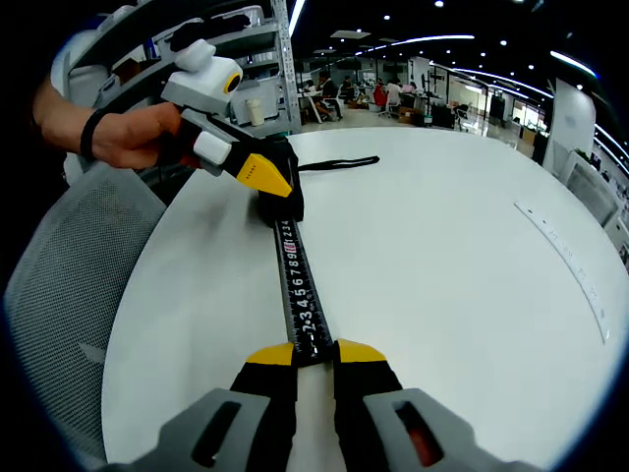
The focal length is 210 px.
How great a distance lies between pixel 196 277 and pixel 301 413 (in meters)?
0.157

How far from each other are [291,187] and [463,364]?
21.7 cm

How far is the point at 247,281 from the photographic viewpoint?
0.174 metres

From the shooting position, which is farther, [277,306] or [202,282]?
[202,282]

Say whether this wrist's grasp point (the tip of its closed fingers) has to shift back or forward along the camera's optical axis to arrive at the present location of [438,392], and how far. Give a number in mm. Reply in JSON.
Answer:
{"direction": "back", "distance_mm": 34}

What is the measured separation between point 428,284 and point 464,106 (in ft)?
19.820

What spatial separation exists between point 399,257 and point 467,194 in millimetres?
191

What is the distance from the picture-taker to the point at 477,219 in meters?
0.209

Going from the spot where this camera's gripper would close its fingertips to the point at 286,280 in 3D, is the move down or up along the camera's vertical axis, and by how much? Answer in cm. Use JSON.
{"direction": "up", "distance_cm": 3.4}

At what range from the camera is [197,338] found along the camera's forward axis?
0.438 feet

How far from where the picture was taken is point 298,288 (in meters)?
0.144

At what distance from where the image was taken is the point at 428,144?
42.8 cm

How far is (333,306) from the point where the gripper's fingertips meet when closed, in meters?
0.030

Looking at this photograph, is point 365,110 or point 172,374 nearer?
point 172,374

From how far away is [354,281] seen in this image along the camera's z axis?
166 millimetres

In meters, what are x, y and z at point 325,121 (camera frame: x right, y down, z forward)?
(0.160, -2.660, 4.027)

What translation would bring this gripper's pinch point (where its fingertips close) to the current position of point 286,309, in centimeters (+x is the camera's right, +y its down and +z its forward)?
(-2.6, -1.6, 1.1)

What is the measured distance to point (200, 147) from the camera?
0.155 meters

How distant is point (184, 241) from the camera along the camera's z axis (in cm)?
22.5

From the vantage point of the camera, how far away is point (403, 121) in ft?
12.502

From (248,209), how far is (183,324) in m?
0.165

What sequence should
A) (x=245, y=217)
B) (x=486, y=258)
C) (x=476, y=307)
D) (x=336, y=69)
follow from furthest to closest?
(x=336, y=69), (x=245, y=217), (x=486, y=258), (x=476, y=307)

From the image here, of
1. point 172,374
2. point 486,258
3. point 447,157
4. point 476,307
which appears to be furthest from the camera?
point 447,157

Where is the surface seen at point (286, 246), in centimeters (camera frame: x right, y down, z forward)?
(-2.8, 0.4, 18.3)

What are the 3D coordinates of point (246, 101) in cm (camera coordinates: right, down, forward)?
(-37.3, -72.4, 84.6)

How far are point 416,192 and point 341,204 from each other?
110 mm

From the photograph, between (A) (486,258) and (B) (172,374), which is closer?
(B) (172,374)
